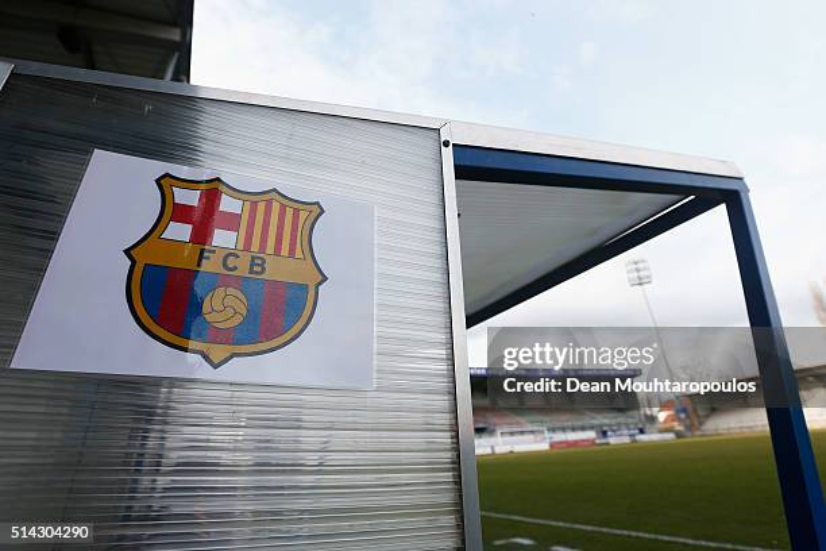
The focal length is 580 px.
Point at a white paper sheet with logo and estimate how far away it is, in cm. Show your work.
Position in the image: (207, 281)
Opposite edges: (47, 273), (371, 289)
Span in the image = √((371 − 47)² + (289 − 273)²) = 324 px
True span ≈ 38.8 cm
Depth = focal length × true span / span in the image = 580 × 38.8 / 324 = 69.5 cm
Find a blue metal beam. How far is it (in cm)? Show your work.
Position in the image: (583, 173)
Opposite edges: (454, 162), (745, 189)
Span in the image = √((745 − 454)² + (189 − 162)²) = 292 px
True span ≈ 50.1 cm
Depth = focal length × true span / span in the image = 580 × 50.1 / 292 = 99.5 cm
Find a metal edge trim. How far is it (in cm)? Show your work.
Position in the image: (587, 149)
Opposite edges: (452, 130), (741, 173)
Span in the image = √((741 − 452)² + (173 − 130)²) = 292 px
True span ≈ 50.3 cm
Depth = focal length × true span / span in the image = 580 × 50.3 / 292 = 99.9 cm
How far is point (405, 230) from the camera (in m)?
0.807
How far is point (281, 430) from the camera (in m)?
0.659
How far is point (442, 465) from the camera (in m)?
0.704
